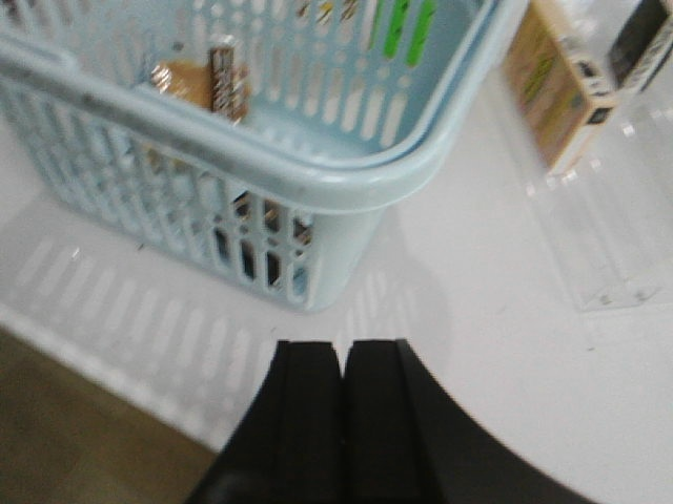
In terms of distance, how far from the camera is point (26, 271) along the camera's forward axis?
0.383 meters

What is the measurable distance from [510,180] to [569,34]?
13.9 cm

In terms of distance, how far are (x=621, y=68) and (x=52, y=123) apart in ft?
1.449

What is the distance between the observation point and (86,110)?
0.778ft

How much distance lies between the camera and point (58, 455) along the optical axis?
1049 mm

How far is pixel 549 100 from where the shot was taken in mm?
479

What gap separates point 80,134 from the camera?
11.91 inches

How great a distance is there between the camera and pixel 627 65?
17.38 inches

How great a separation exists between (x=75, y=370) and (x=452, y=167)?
0.354 metres

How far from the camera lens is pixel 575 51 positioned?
0.458 m

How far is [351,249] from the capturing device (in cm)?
31.6

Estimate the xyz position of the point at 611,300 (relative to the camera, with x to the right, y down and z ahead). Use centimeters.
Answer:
(22.1, 4.9, 41.5)

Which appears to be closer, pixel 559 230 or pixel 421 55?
pixel 421 55

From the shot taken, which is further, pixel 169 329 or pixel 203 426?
pixel 169 329

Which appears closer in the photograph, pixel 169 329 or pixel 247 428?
pixel 247 428

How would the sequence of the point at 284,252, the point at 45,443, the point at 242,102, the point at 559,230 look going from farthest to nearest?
the point at 45,443
the point at 559,230
the point at 242,102
the point at 284,252

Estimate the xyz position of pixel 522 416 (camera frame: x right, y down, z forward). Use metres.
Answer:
(0.129, 0.121, 0.357)

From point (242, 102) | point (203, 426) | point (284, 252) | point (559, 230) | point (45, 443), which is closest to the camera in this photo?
point (284, 252)

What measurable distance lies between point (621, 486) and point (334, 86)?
0.372 meters

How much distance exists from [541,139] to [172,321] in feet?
1.212

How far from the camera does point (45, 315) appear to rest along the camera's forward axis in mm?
366

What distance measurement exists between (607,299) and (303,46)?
317 millimetres

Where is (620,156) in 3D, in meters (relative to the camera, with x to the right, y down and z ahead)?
(0.287, -0.083, 0.521)
